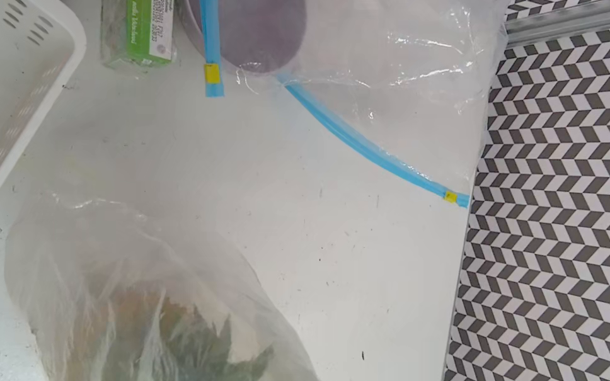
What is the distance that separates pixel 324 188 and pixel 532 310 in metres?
0.436

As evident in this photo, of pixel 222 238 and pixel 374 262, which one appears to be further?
pixel 374 262

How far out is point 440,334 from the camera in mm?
684

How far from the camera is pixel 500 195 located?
74.8 centimetres

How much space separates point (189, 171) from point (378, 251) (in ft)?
0.944

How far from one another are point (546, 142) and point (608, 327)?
28.4 centimetres

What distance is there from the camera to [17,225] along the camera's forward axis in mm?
329

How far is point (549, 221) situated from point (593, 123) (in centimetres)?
15.9

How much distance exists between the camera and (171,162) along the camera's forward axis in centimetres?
39.3

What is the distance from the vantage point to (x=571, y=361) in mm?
624

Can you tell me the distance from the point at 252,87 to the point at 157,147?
0.374ft

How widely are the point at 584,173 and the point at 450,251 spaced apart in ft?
0.770

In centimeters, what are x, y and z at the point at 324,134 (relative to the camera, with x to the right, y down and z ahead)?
(2.6, -6.1, 49.8)

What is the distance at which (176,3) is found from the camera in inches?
13.22

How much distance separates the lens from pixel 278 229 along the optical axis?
0.469 m

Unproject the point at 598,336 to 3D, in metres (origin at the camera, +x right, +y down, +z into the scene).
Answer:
(0.434, 0.202, 0.602)

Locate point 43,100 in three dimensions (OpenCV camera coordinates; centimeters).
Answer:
(-15.7, -5.0, 26.4)

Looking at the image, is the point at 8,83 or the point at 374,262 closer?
the point at 8,83

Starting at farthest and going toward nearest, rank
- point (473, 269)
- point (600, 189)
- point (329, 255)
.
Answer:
point (473, 269)
point (600, 189)
point (329, 255)

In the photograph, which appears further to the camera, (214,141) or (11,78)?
(214,141)

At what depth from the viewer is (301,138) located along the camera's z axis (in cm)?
47.8

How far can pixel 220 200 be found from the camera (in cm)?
42.6

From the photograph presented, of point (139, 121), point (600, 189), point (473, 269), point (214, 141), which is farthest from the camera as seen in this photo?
point (473, 269)
